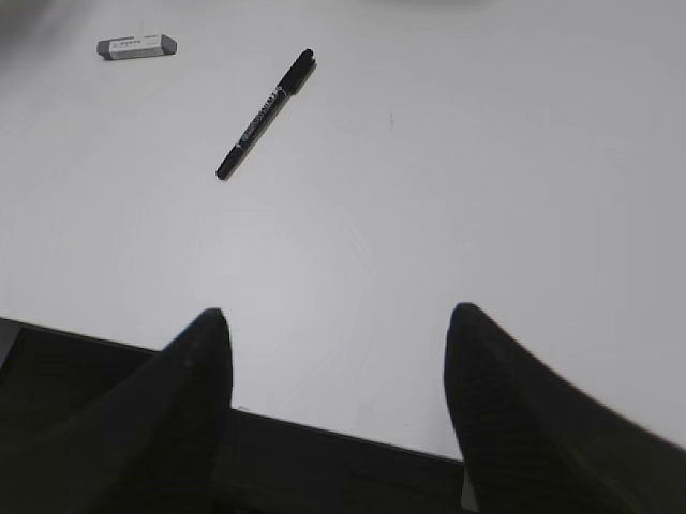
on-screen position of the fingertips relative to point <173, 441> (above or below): above
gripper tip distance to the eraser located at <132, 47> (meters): 0.412
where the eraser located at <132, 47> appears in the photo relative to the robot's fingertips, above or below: above
